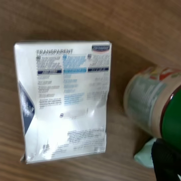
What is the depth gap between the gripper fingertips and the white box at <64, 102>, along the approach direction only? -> 5.4 centimetres.
